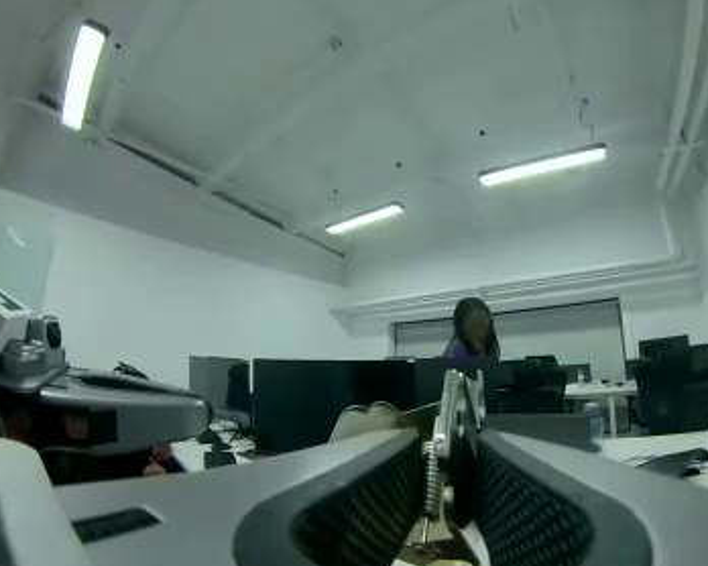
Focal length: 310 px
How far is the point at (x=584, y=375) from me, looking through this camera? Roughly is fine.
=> About 2.8 meters
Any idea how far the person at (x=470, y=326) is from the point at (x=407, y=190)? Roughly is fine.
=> About 2.7 meters
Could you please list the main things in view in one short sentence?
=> There are gripper jaws with a metal spring, computer monitors, desks, chairs, a person with long dark hair, a bottle and ceiling lights.
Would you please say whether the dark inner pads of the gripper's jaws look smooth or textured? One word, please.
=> Textured
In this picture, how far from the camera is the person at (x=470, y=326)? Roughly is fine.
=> About 1.7 meters
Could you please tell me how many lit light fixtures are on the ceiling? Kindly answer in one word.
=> Three
